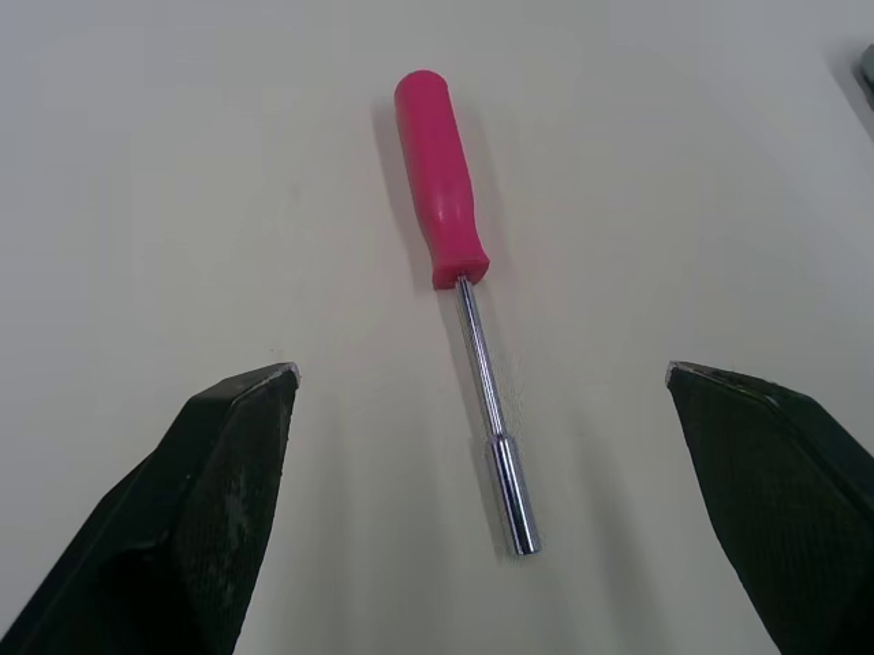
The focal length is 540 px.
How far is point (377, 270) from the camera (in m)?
0.18
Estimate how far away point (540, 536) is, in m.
0.15
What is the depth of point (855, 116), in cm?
25.9
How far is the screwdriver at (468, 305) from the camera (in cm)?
17.7
